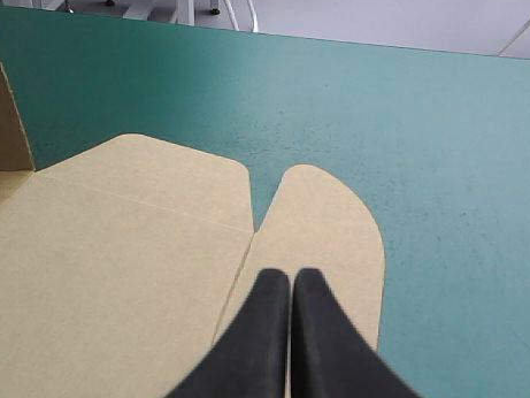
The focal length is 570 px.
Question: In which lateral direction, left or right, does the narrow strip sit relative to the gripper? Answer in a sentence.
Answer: The narrow strip is positioned to the gripper's right.

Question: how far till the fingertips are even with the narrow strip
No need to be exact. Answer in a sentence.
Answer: Measured along the approach axis, the fingertips are short of the narrow strip by 30 cm.

